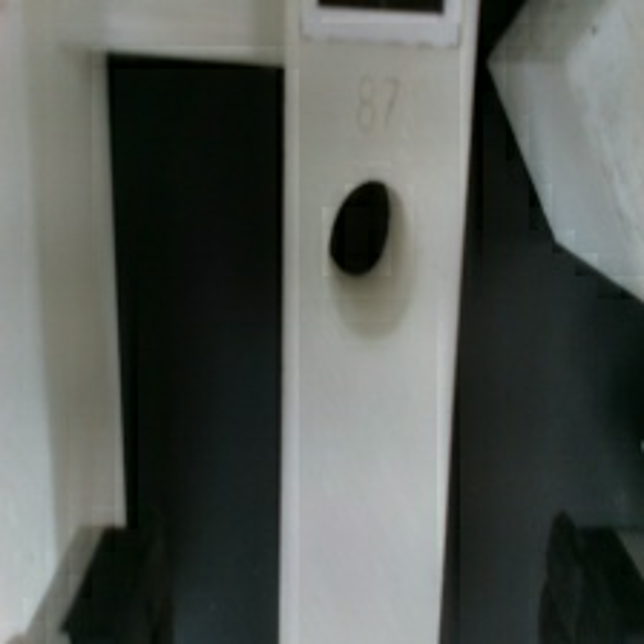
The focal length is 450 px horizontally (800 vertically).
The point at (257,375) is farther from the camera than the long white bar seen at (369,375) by 0.031 metres.
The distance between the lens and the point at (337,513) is 0.082 metres.
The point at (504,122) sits 0.104 metres from the camera.
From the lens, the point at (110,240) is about 0.104 metres away.
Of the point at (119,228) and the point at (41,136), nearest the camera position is the point at (41,136).
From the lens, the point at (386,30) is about 0.072 metres away.
